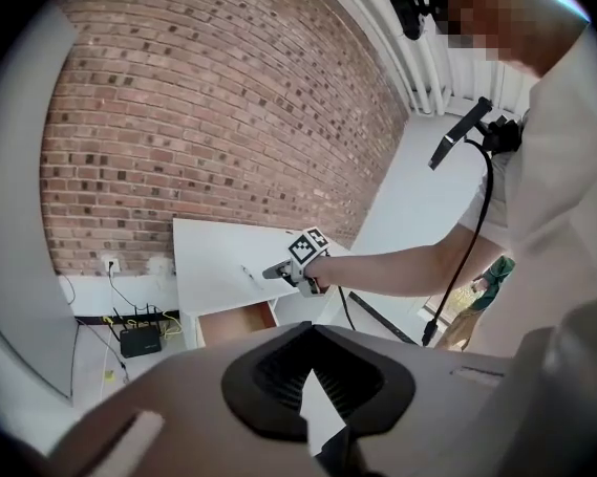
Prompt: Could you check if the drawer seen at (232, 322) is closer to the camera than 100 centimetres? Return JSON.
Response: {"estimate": true}

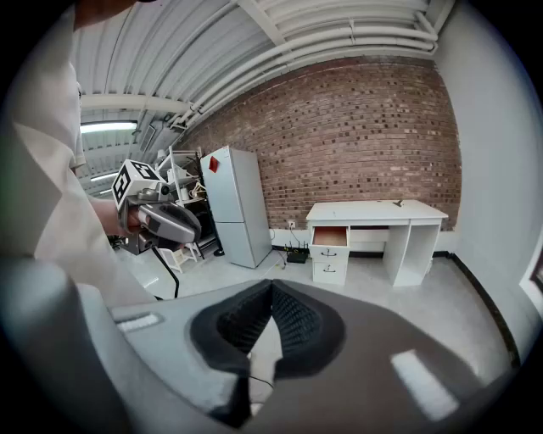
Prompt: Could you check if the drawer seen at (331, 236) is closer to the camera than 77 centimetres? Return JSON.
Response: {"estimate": false}

